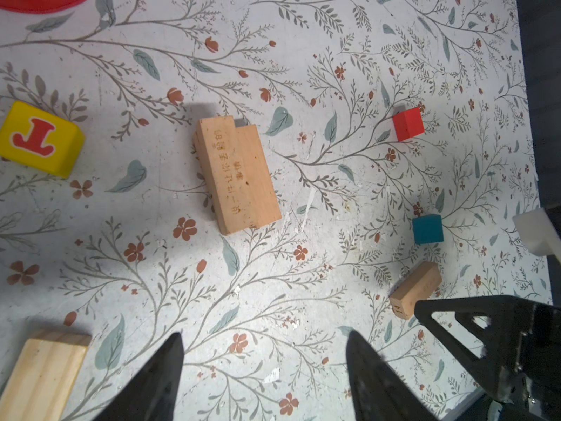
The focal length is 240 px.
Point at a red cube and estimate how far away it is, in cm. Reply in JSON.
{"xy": [407, 124], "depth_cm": 27.4}
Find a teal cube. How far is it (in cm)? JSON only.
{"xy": [427, 228], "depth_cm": 28.7}
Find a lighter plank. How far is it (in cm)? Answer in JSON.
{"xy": [40, 376], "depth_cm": 12.9}
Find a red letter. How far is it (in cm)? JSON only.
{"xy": [38, 140], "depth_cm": 13.0}
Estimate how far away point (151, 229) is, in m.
0.169
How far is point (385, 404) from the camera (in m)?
0.066
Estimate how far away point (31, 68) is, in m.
0.145
